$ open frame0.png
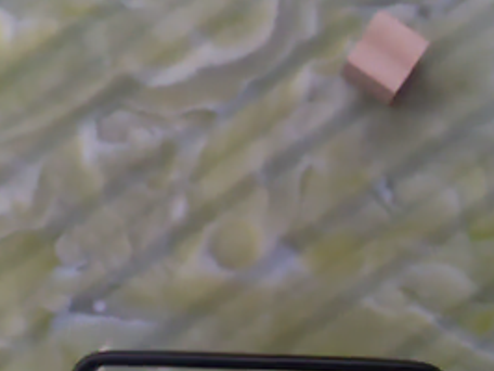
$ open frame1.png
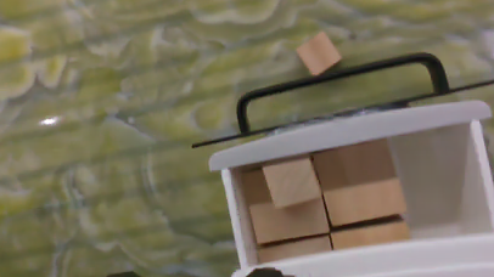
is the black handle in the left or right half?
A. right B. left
A
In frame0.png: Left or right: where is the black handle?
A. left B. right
B
